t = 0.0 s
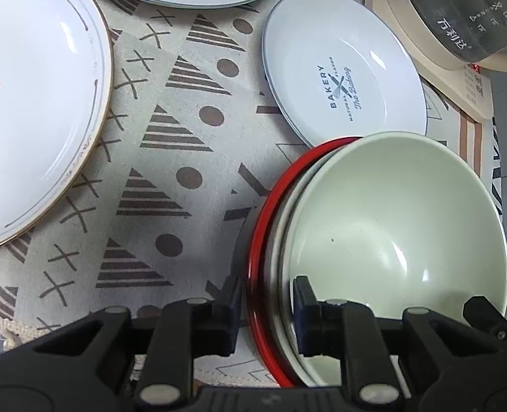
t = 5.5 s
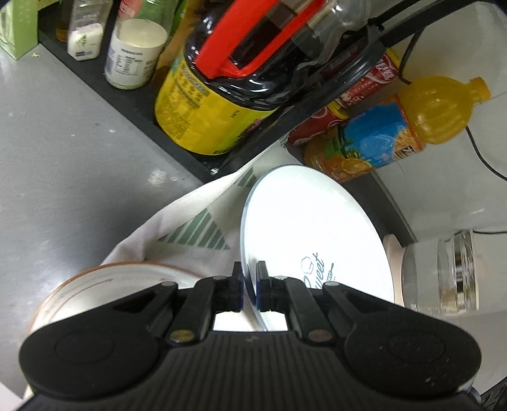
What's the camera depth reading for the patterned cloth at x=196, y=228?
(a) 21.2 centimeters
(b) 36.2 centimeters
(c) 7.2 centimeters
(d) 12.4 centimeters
a
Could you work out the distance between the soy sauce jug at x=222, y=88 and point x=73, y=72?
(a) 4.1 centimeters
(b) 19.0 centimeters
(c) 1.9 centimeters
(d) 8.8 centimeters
b
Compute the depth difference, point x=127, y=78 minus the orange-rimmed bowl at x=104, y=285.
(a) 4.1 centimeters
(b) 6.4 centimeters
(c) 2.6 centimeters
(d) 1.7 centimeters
a
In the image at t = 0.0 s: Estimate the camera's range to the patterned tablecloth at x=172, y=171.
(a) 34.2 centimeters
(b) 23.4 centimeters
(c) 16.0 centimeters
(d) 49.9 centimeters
b
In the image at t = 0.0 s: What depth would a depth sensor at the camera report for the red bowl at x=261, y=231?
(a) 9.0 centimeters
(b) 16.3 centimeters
b
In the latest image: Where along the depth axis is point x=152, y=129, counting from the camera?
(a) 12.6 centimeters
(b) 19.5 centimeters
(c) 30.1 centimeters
b
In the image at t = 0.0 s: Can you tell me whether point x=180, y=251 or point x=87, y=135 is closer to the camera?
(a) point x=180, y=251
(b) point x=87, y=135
b
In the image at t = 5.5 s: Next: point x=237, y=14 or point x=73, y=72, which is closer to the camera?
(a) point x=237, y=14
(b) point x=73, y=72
a
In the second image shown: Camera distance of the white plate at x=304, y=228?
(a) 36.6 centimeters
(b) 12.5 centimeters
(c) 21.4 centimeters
c
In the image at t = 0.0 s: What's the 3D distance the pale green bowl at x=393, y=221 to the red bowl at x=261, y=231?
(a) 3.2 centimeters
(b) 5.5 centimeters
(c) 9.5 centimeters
c
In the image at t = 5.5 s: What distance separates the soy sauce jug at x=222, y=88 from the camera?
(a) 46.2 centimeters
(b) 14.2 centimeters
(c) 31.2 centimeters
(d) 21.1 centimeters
b
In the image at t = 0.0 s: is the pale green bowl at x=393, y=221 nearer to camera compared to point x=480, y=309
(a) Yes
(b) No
b
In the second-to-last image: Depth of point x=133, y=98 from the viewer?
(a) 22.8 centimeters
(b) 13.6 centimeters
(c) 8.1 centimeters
a
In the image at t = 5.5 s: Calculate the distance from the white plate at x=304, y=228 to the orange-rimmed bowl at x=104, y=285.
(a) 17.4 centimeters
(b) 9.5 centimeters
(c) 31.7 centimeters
a
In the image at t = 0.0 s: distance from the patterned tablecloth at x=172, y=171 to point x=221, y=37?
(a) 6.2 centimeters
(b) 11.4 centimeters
b
